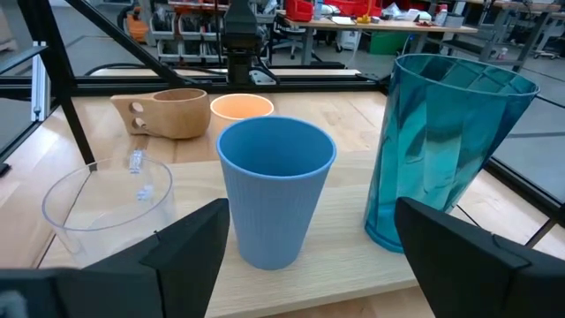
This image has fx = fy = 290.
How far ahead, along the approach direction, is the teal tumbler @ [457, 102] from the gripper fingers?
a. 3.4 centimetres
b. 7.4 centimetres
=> b. 7.4 centimetres
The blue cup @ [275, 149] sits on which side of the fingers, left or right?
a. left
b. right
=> a. left
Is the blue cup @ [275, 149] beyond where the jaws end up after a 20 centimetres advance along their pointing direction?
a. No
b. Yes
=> a. No
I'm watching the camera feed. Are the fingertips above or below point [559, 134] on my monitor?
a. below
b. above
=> a. below
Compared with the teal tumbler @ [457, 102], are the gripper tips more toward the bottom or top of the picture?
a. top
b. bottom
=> b. bottom
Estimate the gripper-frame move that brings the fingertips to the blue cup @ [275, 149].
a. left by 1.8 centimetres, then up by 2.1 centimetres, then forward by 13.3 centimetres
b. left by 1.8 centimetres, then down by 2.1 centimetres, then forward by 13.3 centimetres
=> b. left by 1.8 centimetres, then down by 2.1 centimetres, then forward by 13.3 centimetres
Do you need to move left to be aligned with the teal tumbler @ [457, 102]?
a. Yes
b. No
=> b. No
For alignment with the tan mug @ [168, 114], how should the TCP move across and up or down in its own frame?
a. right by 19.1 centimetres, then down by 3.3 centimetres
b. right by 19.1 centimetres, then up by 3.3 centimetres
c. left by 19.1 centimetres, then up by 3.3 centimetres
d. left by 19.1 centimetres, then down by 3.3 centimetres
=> d. left by 19.1 centimetres, then down by 3.3 centimetres
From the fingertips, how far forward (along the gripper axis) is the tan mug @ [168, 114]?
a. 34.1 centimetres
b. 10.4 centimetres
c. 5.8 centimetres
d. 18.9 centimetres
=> a. 34.1 centimetres
